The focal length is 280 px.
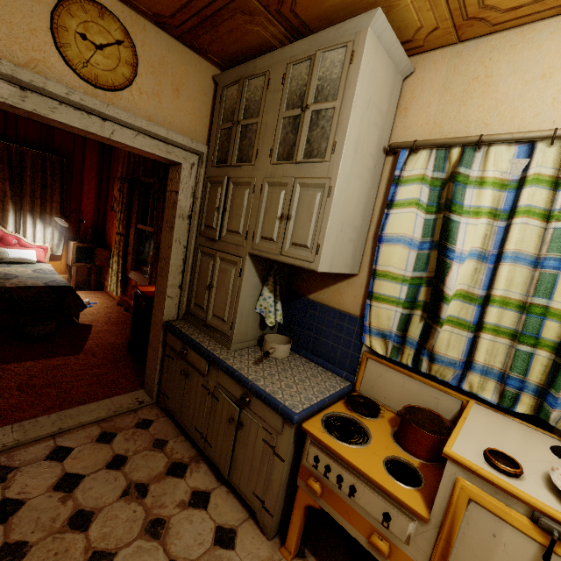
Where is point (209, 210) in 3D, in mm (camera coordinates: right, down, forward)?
(-564, -557, 2242)

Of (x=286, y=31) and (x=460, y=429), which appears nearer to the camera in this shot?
(x=460, y=429)

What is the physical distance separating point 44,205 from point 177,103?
4308 millimetres

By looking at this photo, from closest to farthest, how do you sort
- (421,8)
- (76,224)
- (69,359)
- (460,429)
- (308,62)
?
(460,429)
(421,8)
(308,62)
(69,359)
(76,224)

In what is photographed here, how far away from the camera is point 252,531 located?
1633 millimetres

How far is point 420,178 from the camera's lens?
5.31 feet

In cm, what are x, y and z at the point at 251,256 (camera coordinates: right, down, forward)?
(-21, -17, 200)

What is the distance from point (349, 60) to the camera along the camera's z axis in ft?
4.76

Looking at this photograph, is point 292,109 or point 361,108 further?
point 292,109

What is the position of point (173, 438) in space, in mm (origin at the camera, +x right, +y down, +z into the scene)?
(-844, 1244, 2205)

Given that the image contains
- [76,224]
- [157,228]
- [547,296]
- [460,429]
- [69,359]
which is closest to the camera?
[460,429]

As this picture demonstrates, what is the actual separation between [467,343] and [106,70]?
2.67m

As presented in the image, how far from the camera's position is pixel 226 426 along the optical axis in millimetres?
1831

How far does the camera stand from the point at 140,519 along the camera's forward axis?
159 centimetres

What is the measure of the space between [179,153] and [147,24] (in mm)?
787

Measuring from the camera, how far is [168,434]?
2.24 metres

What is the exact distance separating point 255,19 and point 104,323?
4058mm

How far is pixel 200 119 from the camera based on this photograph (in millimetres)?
2258

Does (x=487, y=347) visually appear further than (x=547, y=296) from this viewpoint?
Yes

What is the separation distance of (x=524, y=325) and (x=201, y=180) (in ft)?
7.62

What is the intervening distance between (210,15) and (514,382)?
2621 mm

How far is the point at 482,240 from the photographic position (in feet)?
4.70

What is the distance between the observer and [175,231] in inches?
91.7
